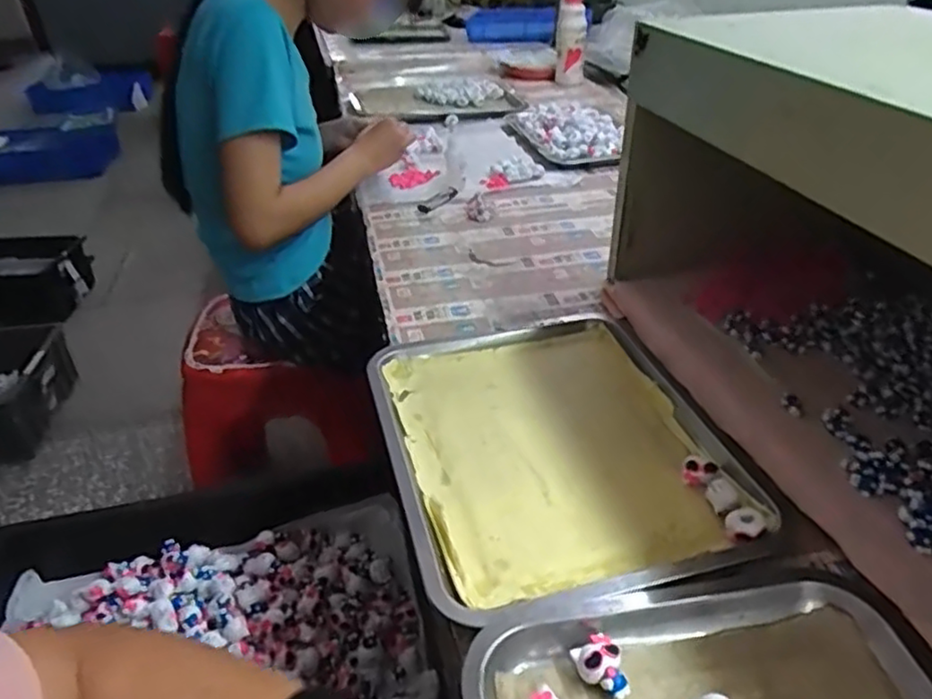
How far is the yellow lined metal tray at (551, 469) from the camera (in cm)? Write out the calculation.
Opposite edges: (423, 585), (773, 497)
True size ~ 30.2 cm
Apparent size = sqrt((773 - 423)**2 + (585 - 497)**2) = 361 px
Focal length ~ 670 px
Distance = focal length * true size / apparent size = 670 * 30.2 / 361 = 56.0 cm
